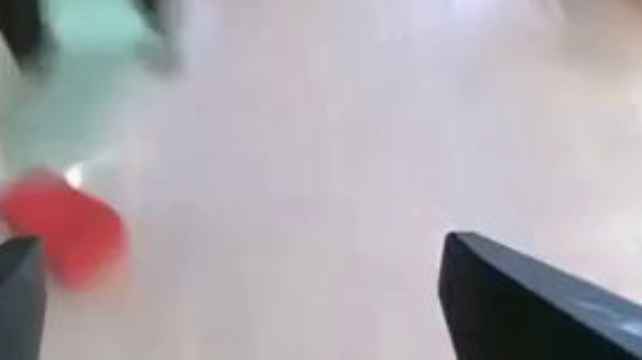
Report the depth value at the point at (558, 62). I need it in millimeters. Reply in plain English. 433 millimetres, roughly.
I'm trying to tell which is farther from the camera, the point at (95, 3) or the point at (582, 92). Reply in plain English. The point at (582, 92) is more distant.
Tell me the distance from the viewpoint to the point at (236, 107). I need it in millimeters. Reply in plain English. Its depth is about 373 millimetres.
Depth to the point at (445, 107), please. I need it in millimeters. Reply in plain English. 397 millimetres or so.
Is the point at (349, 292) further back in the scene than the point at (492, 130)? no
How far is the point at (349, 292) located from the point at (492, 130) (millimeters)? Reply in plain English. Close to 123 millimetres.
